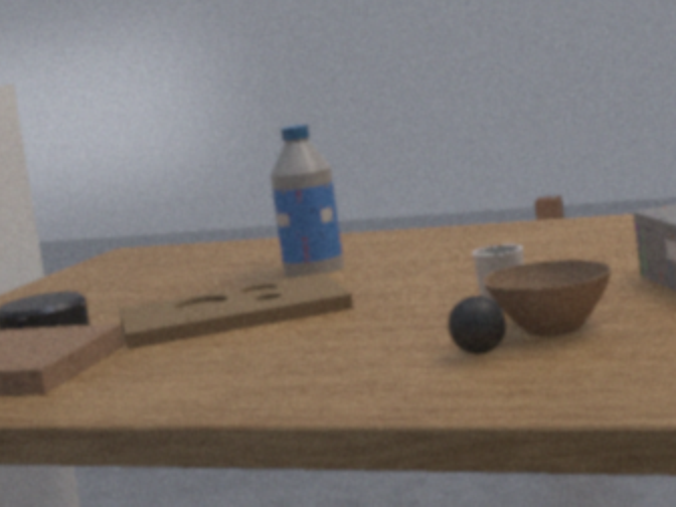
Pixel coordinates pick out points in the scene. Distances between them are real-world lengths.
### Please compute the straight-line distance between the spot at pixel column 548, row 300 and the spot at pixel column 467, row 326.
6.4 cm

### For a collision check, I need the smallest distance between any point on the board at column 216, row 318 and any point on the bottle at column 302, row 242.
6.5 cm

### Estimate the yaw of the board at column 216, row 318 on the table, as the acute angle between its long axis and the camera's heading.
79 deg

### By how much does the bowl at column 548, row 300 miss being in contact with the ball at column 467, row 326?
1.0 cm

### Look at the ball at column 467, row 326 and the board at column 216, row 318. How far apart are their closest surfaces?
19.8 cm

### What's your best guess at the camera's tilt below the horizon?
10 deg

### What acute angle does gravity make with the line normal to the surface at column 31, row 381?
89 deg

